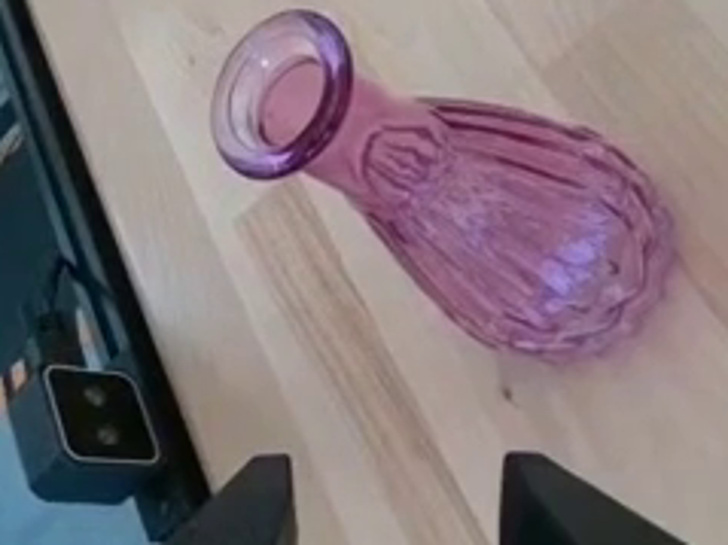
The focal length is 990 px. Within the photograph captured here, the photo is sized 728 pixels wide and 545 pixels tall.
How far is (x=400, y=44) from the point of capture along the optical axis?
1.224 ft

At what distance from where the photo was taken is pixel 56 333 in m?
0.397

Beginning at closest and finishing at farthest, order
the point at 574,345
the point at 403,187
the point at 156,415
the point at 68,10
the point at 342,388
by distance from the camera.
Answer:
the point at 403,187 < the point at 574,345 < the point at 342,388 < the point at 156,415 < the point at 68,10

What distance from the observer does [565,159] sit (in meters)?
0.256

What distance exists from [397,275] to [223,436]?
0.096 meters

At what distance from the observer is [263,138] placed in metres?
0.199

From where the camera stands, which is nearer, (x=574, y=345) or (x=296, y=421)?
(x=574, y=345)

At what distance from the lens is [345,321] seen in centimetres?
36.0

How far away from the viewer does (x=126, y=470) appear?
1.181 ft

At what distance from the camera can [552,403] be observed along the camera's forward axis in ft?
1.009

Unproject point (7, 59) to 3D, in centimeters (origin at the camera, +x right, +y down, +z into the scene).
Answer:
(-18.7, -11.1, 51.5)

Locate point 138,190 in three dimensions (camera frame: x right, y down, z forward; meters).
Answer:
(-0.101, -0.037, 0.441)

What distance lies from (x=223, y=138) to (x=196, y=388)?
210mm

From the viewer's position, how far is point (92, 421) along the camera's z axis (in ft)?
1.189

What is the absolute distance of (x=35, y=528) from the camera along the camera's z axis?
1.618 meters

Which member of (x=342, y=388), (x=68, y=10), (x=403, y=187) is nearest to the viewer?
(x=403, y=187)

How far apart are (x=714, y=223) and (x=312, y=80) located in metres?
0.148

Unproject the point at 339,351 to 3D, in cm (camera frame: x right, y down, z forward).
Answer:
(-0.9, 2.9, 35.8)

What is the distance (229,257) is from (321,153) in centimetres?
20.0

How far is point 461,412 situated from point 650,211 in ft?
0.296

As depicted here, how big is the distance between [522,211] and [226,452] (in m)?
0.180

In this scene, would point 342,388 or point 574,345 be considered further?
point 342,388
